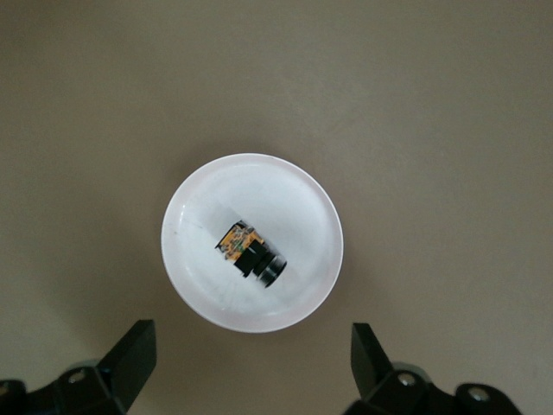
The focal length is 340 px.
how far ahead of the gripper tips is the spot near (251, 253) along its axis
Use inches.
=> 6.3
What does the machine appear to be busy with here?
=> It seems to be picking up or setting down a small black and orange part on a white plate.
Is the plate near (212, 284) within a radius of 20 in around the gripper fingertips?
=> yes
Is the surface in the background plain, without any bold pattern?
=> Yes, the background is a plain brownish-grey surface.
Would a move to the left bring the gripper in line with the spot near (251, 253)?
=> yes
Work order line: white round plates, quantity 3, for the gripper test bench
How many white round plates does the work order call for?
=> 3 plates
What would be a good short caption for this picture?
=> Small black-and-orange part on a white plate
